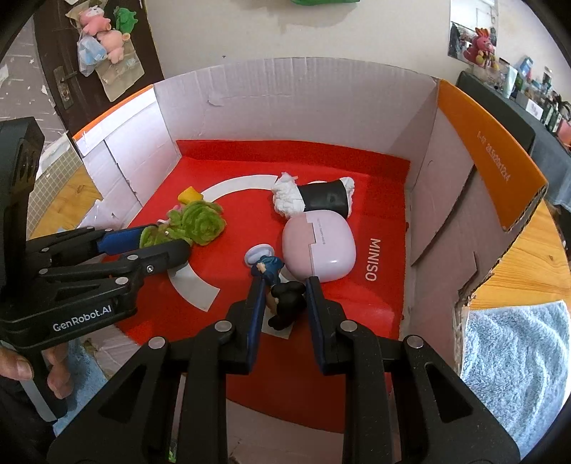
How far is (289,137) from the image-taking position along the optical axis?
0.625ft

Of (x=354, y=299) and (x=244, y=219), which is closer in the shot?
(x=354, y=299)

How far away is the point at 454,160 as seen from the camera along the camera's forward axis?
0.092m

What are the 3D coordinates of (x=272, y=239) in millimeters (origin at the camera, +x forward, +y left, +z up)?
(163, 8, -9)

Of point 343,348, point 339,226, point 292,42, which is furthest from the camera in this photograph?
point 292,42

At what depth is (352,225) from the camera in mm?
161

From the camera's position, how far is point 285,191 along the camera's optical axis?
0.164 meters

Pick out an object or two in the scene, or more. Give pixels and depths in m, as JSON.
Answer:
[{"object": "pink case", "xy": [318, 248], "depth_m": 0.126}]

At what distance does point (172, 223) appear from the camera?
0.151 meters

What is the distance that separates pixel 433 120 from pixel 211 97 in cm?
19.7

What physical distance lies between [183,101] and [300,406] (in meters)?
0.271

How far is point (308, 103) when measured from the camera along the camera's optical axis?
0.527ft

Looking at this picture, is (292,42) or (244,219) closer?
(244,219)

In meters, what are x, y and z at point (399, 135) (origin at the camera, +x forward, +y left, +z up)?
(0.149, -0.093, 0.074)

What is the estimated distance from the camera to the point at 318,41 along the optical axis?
795 mm

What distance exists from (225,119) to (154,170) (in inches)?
3.99

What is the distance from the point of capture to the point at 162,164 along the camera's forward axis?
0.225m

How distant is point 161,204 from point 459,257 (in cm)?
24.8
